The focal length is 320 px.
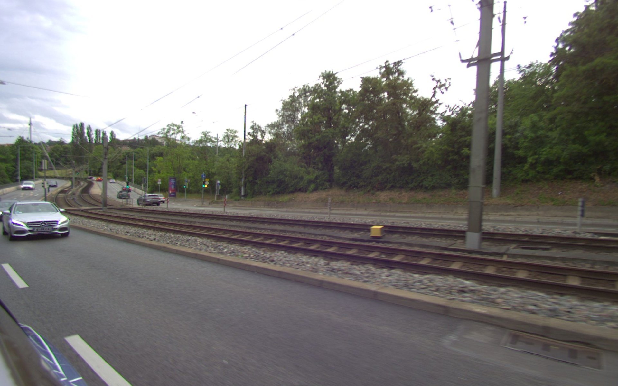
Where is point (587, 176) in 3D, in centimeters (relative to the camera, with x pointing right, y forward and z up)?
(1520, 1725, 80)

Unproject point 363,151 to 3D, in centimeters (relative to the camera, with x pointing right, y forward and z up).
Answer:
(524, 2816, 348)

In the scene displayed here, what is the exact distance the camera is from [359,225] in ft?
44.0

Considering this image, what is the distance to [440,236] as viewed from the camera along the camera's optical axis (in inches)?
384

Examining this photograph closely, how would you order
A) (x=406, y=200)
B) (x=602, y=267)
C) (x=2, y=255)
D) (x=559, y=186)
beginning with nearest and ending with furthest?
(x=602, y=267) → (x=2, y=255) → (x=559, y=186) → (x=406, y=200)

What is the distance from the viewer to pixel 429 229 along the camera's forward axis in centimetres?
1219

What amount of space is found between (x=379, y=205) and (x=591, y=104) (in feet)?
43.0

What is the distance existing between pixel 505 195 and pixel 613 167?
4.96 metres

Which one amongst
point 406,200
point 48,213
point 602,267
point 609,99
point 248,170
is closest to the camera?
point 602,267

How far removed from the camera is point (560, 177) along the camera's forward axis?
1829 cm

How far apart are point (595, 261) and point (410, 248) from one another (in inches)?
147

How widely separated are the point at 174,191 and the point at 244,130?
3118cm

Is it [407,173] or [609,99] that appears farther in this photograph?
[407,173]

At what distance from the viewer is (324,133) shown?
104 ft

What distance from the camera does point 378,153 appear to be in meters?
28.4

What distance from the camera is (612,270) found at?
601cm

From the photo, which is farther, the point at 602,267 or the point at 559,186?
the point at 559,186

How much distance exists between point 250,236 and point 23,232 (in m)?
9.03

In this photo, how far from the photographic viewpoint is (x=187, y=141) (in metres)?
68.7

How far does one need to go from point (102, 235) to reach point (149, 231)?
6.32 ft

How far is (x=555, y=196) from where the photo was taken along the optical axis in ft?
57.7

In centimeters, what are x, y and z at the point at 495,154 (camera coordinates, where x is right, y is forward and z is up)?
(1220, 2049, 232)

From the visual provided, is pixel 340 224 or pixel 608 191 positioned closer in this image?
pixel 340 224
